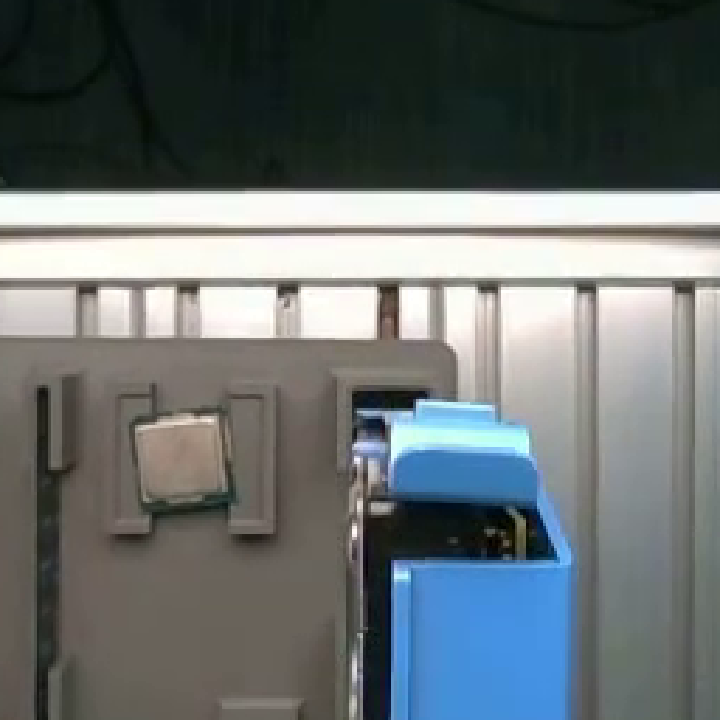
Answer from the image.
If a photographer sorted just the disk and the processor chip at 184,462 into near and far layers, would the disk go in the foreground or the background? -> The foreground.
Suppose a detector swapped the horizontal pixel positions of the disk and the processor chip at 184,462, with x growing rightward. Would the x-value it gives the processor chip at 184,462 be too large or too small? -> Too large.
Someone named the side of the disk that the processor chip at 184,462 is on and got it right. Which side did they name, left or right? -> Left.
